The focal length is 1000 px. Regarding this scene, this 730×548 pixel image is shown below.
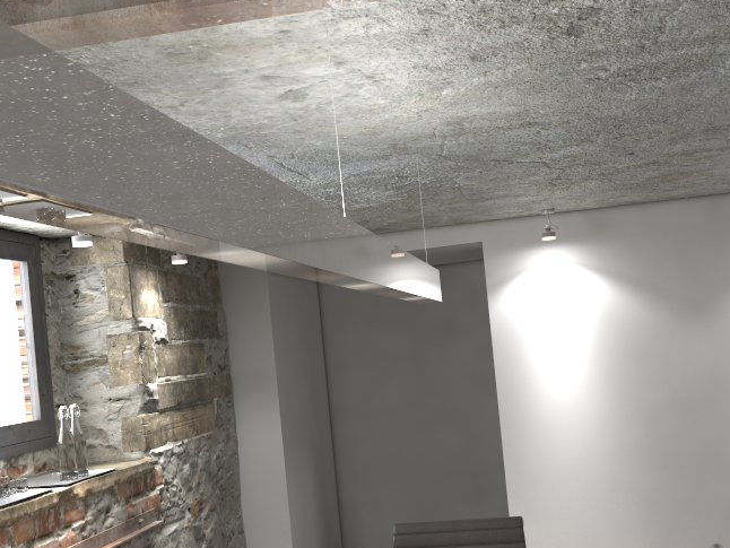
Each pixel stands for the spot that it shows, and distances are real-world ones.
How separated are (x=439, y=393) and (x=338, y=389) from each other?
74 centimetres

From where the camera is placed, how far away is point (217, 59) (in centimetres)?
221

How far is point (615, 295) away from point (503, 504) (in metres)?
2.09

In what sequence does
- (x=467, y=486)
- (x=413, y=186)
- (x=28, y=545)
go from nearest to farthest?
(x=28, y=545), (x=413, y=186), (x=467, y=486)

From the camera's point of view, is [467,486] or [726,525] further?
[467,486]

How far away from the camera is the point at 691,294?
5.57m

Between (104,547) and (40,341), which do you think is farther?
(40,341)

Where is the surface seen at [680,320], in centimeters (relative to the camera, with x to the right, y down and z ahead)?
(176, 26, 557)

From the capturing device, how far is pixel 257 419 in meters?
5.96

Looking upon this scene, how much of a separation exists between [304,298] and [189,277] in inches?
59.5

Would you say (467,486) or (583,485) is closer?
(583,485)

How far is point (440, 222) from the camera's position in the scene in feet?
18.5

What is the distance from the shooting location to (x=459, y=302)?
23.5 ft

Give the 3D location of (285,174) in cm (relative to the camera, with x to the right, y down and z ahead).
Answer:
(-29, -36, 368)

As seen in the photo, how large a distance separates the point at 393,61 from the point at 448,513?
5.24 m

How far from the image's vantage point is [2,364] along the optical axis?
4.24m

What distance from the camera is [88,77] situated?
0.81 meters

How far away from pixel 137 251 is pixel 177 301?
519 mm

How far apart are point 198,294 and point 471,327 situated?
7.54 feet

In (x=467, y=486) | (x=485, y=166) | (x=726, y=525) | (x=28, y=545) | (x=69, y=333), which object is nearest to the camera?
(x=28, y=545)

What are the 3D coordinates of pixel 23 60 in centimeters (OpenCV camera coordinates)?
(-24, -15, 71)

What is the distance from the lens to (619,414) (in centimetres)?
560

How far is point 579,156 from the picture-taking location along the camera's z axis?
3903 mm
